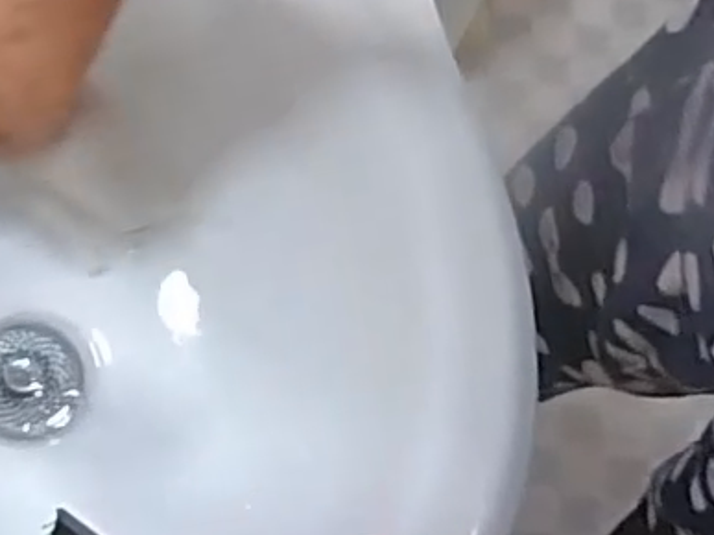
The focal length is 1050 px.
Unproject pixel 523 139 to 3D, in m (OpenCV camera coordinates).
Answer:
(0.181, -0.144, 1.256)

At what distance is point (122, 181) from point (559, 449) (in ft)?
2.574

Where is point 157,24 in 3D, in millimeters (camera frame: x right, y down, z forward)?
(-100, -121, 524)

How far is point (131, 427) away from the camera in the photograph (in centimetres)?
53.0

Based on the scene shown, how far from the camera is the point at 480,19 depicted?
54.44 inches

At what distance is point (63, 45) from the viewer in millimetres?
430

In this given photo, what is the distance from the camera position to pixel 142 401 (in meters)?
0.538

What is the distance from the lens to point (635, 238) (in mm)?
537

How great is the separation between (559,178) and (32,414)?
32.9 cm

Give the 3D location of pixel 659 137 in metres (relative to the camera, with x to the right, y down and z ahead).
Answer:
(0.139, -0.060, 0.535)

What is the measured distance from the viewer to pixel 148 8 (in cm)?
51.9

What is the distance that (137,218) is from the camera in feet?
1.798

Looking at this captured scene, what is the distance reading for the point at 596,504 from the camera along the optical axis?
1.202m

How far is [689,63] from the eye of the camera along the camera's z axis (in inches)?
20.91
